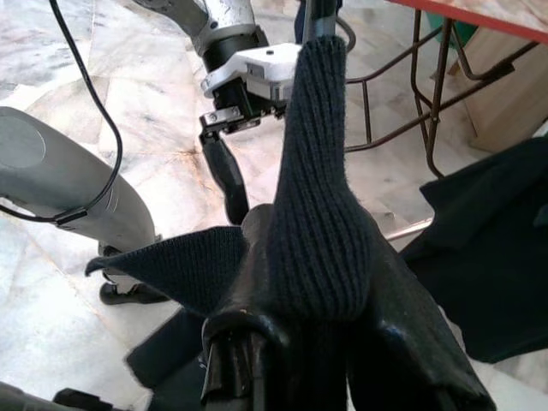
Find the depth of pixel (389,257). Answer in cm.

6.7 centimetres from the camera.

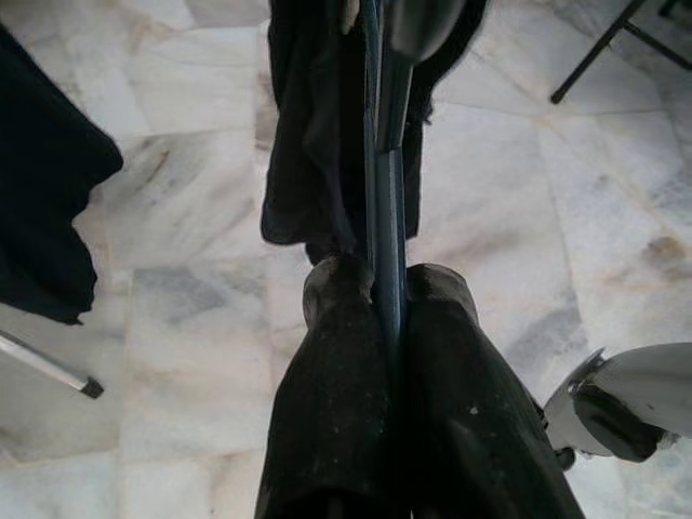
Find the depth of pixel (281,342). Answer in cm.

84.3 centimetres from the camera.

